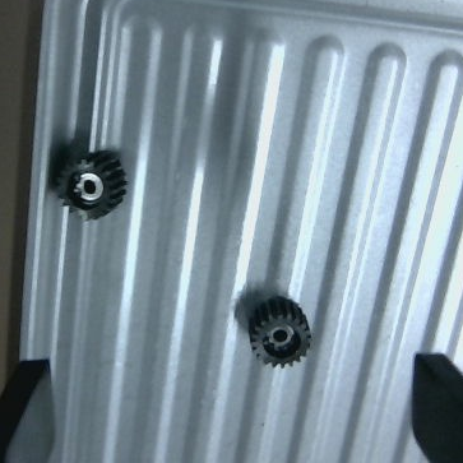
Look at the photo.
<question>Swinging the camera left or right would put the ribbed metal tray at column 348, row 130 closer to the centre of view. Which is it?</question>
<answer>Right</answer>
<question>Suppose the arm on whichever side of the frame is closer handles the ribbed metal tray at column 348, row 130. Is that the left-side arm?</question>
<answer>No</answer>
